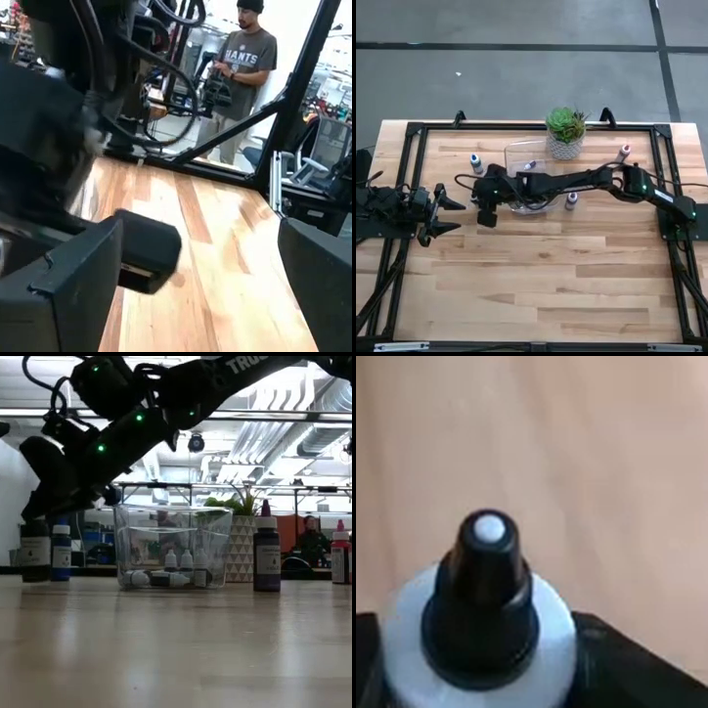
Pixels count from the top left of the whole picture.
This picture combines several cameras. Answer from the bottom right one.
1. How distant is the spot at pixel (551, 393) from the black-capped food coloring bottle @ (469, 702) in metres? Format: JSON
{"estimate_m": 0.186}
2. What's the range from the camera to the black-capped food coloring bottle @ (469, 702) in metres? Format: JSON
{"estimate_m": 0.094}
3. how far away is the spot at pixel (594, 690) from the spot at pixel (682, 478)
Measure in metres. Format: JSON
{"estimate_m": 0.176}
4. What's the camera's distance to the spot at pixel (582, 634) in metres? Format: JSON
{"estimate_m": 0.098}
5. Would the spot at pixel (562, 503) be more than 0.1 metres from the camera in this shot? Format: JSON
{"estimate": true}
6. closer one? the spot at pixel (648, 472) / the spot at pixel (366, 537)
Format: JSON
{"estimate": "spot at pixel (366, 537)"}
